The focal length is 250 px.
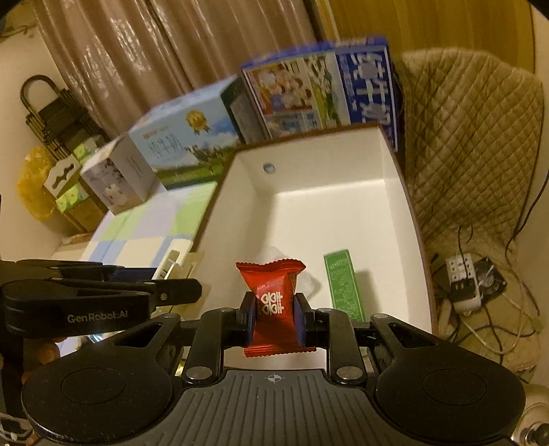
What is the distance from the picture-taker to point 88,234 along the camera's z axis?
1.284 m

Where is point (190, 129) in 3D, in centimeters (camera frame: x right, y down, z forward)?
(-17.5, -22.6, 48.5)

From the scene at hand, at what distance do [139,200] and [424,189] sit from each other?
0.743 metres

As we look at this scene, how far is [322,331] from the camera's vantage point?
9.2 centimetres

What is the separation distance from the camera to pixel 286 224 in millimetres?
429

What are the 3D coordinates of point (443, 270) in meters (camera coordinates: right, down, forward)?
(0.452, 0.086, 0.576)

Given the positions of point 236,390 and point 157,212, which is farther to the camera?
point 157,212

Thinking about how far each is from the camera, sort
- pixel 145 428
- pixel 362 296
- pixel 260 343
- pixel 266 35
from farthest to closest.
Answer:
pixel 266 35 → pixel 362 296 → pixel 260 343 → pixel 145 428

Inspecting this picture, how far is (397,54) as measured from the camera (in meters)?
0.371

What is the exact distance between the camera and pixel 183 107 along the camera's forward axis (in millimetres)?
447

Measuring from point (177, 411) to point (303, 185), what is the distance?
0.443 metres

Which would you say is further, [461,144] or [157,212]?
[157,212]

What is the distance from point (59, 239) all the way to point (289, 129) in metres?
1.873

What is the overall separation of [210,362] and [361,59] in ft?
1.494

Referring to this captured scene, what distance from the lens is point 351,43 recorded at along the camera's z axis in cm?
33.1

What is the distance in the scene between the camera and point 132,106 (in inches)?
55.50

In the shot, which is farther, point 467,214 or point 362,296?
point 467,214

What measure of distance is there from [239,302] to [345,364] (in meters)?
0.317

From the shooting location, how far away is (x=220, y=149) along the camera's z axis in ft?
1.690

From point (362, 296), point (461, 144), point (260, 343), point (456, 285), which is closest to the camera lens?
point (260, 343)

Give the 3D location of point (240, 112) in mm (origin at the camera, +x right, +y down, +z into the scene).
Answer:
(-71, -261, 485)

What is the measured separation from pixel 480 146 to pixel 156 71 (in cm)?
164.0

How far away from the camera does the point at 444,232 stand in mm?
613
